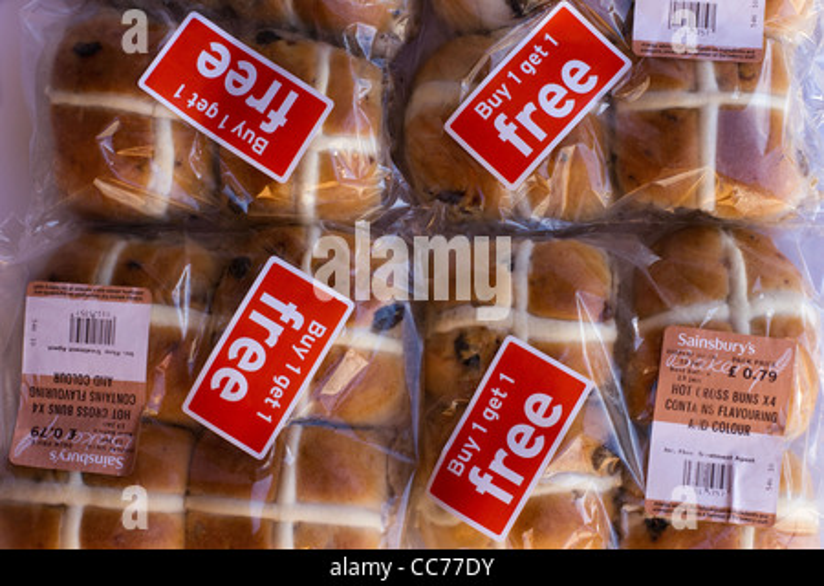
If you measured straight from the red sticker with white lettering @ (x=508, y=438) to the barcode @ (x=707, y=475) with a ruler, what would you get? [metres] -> 0.08
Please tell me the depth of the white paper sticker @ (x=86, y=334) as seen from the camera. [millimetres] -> 454
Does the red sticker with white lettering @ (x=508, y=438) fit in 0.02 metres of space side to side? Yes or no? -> No
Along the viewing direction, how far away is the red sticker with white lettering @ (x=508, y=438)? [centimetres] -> 45
